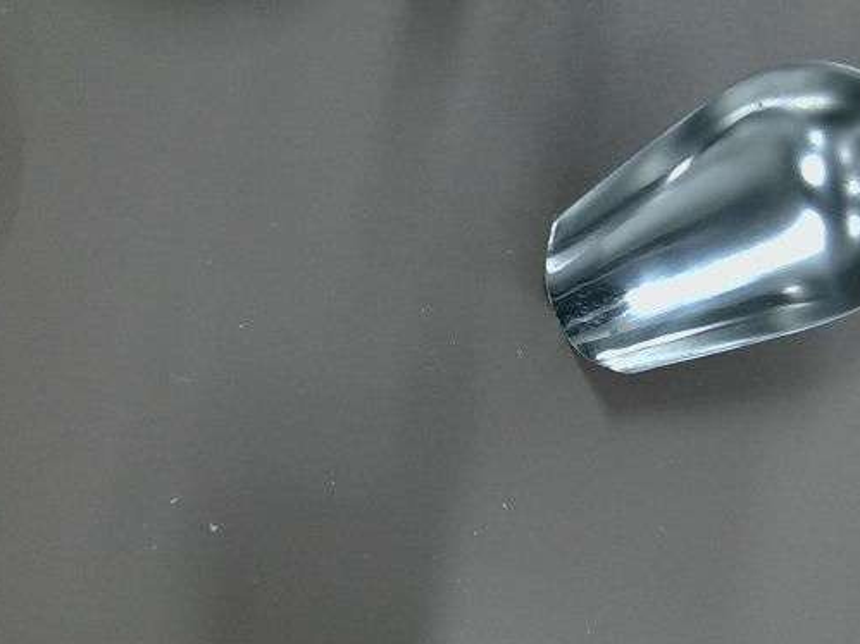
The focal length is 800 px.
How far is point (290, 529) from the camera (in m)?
0.33
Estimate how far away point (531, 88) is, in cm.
34.2
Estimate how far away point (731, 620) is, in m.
0.33
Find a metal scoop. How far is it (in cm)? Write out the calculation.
Position in the image: (754, 205)
Edges: (785, 68), (853, 310)
Size in pixels = √((853 - 785)² + (310 - 68)²) = 251 px
Actual size ≈ 9.8 cm
Depth = focal length × actual size / size in pixels = 800 × 9.8 / 251 = 31.2 cm
